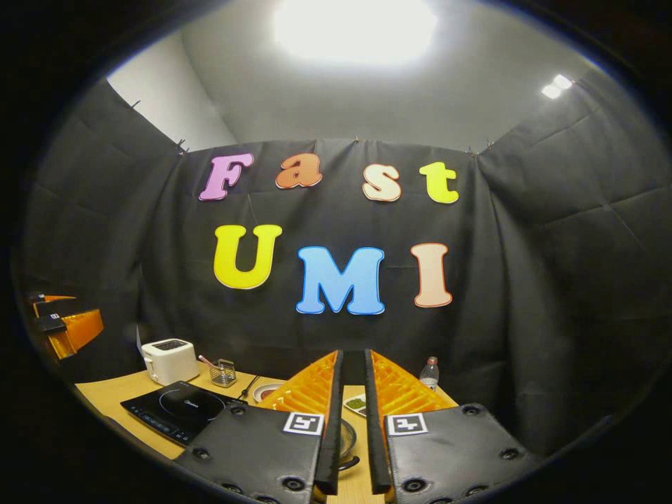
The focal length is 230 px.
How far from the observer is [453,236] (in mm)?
911

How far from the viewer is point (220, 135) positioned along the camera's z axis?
2.119 m

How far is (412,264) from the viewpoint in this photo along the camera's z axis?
0.881 metres

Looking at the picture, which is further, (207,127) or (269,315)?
(207,127)

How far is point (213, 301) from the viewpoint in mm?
860

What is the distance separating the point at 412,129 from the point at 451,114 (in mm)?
531

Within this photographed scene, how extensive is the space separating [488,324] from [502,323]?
60 mm

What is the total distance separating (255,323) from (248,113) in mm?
2488

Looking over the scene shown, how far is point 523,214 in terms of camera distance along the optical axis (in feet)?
2.145

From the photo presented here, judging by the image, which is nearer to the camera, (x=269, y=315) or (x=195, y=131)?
(x=269, y=315)

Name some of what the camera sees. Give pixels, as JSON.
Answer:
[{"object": "toaster", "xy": [169, 360]}]

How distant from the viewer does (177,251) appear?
3.057 ft

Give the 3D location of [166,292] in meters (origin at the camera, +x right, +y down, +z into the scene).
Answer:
(-0.851, 0.216, 0.872)

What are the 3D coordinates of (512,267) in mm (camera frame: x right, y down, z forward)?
(691, 67, 686)

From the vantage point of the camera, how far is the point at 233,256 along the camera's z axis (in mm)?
911

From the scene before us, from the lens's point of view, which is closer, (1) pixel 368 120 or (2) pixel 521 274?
(2) pixel 521 274

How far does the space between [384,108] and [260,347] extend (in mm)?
2581

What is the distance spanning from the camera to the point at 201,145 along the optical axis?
1.949 m
